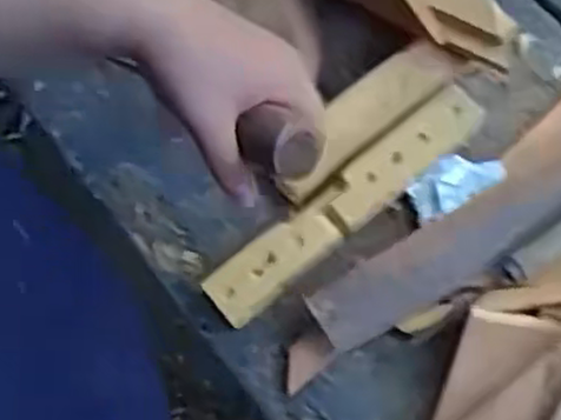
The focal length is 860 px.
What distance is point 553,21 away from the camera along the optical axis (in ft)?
2.64

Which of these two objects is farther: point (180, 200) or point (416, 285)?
point (180, 200)

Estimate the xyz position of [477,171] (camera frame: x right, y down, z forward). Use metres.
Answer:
(0.174, -0.034, 0.747)

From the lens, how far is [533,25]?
0.80 m

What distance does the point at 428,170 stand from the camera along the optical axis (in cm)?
75.4

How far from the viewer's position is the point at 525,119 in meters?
0.77

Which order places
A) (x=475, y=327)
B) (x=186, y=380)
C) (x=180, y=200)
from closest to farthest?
(x=475, y=327) → (x=180, y=200) → (x=186, y=380)

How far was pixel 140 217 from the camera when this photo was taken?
78.6 cm

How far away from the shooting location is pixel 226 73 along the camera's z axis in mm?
435

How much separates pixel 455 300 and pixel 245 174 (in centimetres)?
32.8

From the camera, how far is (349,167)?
0.75 m

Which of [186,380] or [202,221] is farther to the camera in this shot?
[186,380]

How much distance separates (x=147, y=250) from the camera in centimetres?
77.2

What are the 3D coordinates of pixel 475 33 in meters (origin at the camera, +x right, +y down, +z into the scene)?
(0.173, -0.157, 0.750)

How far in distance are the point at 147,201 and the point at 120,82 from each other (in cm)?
11.3

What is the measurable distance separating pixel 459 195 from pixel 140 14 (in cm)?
38.6

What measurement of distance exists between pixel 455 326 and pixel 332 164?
0.578 feet

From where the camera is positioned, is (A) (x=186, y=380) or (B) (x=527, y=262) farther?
(A) (x=186, y=380)

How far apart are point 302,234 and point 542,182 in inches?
8.33

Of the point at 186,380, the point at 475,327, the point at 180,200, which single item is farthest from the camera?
the point at 186,380

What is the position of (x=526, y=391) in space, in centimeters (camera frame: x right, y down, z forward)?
(19.1, 14.1, 65.6)

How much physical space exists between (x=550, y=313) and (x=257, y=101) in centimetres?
38.1

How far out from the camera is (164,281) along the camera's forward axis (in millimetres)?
754
